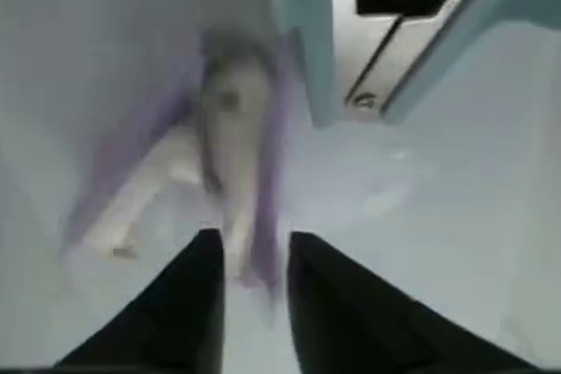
How far forward is the small pale purple-and-white stapler remover near column 196, row 163, measured from the fingertips along where the gripper points?
2.6 cm

Is the small pale purple-and-white stapler remover near column 196, row 163 left or right of the gripper, and by how much?
1.1 cm to the left

